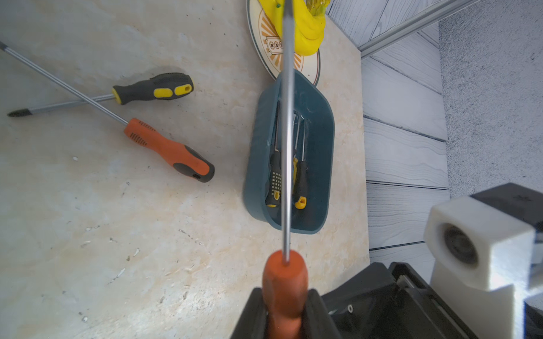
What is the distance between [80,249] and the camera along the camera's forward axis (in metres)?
0.189

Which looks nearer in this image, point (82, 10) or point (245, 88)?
point (82, 10)

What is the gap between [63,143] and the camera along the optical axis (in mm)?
189

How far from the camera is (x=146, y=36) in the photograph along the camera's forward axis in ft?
0.805

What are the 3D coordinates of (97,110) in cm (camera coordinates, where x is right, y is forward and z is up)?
(-17.4, 20.8, 5.5)

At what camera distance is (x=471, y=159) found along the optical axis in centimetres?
52.4

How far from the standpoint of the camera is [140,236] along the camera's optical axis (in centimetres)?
22.1

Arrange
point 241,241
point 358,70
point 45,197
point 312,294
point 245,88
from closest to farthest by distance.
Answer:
point 312,294, point 45,197, point 241,241, point 245,88, point 358,70

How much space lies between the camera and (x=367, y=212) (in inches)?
25.16

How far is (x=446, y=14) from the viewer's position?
0.527 meters

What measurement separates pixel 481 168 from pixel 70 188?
0.807 m

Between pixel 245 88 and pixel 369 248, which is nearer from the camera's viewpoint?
pixel 245 88

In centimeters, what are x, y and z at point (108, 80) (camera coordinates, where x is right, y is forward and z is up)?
(-16.9, 21.7, 8.7)

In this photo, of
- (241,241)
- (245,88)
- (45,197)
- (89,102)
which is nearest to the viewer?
(45,197)

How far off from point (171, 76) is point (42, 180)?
0.150 metres

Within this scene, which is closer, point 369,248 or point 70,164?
point 70,164

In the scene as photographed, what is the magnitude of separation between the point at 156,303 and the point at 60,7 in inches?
11.50

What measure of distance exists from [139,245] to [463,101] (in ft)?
2.594

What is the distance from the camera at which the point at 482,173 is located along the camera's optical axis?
504 millimetres

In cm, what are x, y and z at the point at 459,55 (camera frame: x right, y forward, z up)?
(52.0, 54.8, 29.6)

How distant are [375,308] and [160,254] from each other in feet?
0.741

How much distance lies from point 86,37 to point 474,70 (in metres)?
0.800

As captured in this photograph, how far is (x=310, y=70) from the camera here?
0.451m
